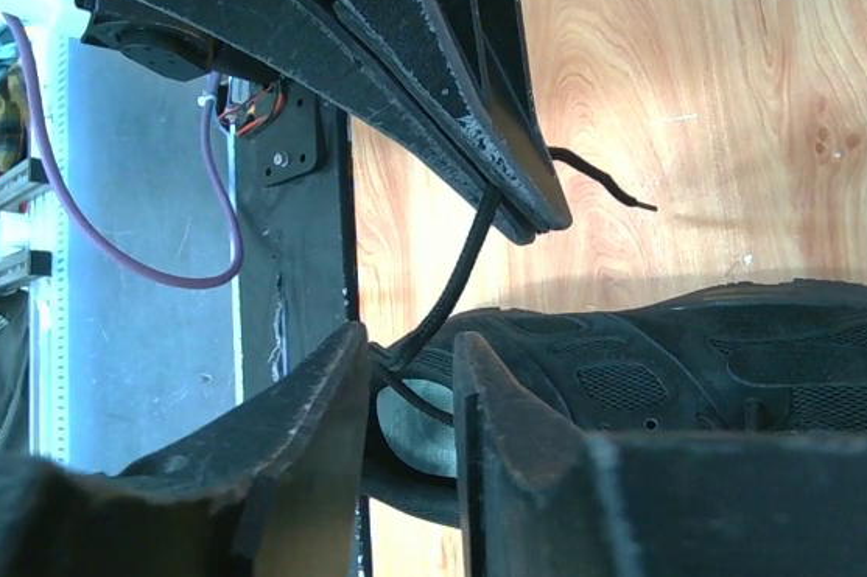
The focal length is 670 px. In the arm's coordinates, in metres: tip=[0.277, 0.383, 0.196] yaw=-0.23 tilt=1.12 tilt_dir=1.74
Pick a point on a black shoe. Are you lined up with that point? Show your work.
Black shoe: at (807, 355)
Going straight down, the gripper lands at: (624, 333)
Gap right in the picture ≈ 0.057 m
Gap up in the picture ≈ -0.007 m
Picture right, in the arm's axes = (cos(yaw), sin(yaw)) = (cos(-0.23), sin(-0.23)) = (0.974, -0.228)
Picture up, in the arm's axes = (-sin(yaw), cos(yaw)) = (0.228, 0.974)
Move = gap right × picture right + gap up × picture up = 0.057 × (0.974, -0.228) + (-0.007) × (0.228, 0.974) = (0.054, -0.020) m
Goal = tip + move = (0.277, 0.383) + (0.054, -0.020) = (0.331, 0.363) m
Distance to move = √(0.054² + (-0.020)²) = 0.058 m
Lined up (within 0.02 m)? 0.058 ≥ 0.02, so no
